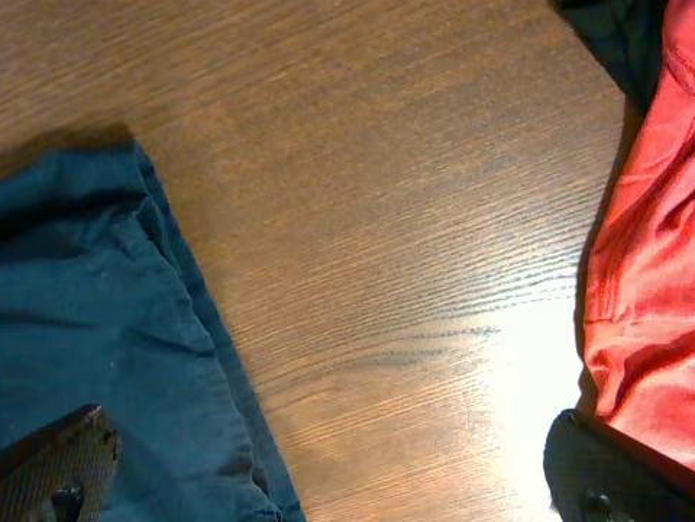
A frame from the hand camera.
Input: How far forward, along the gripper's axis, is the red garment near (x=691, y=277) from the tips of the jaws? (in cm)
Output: Close to 14.8 cm.
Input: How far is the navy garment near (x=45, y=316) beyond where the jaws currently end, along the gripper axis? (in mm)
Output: Still 150 mm.
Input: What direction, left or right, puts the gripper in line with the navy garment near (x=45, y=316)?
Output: Left, I think.
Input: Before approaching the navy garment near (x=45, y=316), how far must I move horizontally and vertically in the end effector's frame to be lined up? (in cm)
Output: You'd move 15.8 cm left and 6.6 cm down.
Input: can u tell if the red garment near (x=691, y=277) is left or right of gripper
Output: I'm going with right.
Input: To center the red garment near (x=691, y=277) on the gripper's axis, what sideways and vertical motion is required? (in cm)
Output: Go 18.9 cm right and 3.9 cm down.
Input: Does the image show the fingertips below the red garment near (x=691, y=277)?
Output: Yes.
